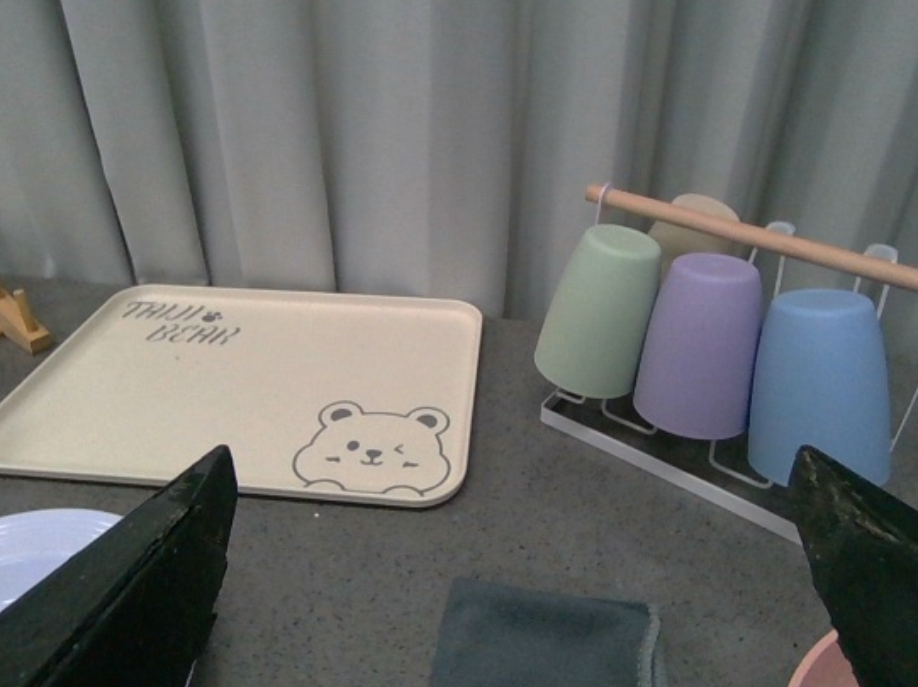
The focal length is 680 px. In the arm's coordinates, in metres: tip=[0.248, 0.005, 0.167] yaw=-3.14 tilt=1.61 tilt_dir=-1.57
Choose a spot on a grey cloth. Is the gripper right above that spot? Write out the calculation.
Grey cloth: pixel (516, 647)
Going straight down, the gripper lands: below the picture
Offset right in the picture ≈ 0.025 m
Offset up in the picture ≈ 0.159 m
Picture right, in the arm's axes = (cos(yaw), sin(yaw)) = (cos(-3.14), sin(-3.14)) = (-1.000, -0.002)
Picture up, in the arm's axes = (-sin(yaw), cos(yaw)) = (0.002, -1.000)
Move = offset right * picture right + offset up * picture up = 0.025 * (-1.000, -0.002) + 0.159 * (0.002, -1.000) = (-0.025, -0.159) m
Goal = tip + move = (0.248, 0.005) + (-0.025, -0.159) = (0.223, -0.154) m
Length of the move = sqrt((-0.025)^2 + (-0.159)^2) = 0.161 m
Lined up (within 0.02 m)? 0.161 >= 0.02, so no
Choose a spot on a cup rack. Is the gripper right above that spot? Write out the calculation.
Cup rack: pixel (610, 426)
Going straight down, the gripper lands: below the picture
Offset right in the picture ≈ 0.115 m
Offset up in the picture ≈ 0.347 m
Picture right, in the arm's axes = (cos(yaw), sin(yaw)) = (cos(-3.14), sin(-3.14)) = (-1.000, -0.002)
Picture up, in the arm's axes = (-sin(yaw), cos(yaw)) = (0.002, -1.000)
Move = offset right * picture right + offset up * picture up = 0.115 * (-1.000, -0.002) + 0.347 * (0.002, -1.000) = (-0.114, -0.347) m
Goal = tip + move = (0.248, 0.005) + (-0.114, -0.347) = (0.134, -0.342) m
Length of the move = sqrt((-0.114)^2 + (-0.347)^2) = 0.365 m
Lined up (within 0.02 m)? 0.365 >= 0.02, so no
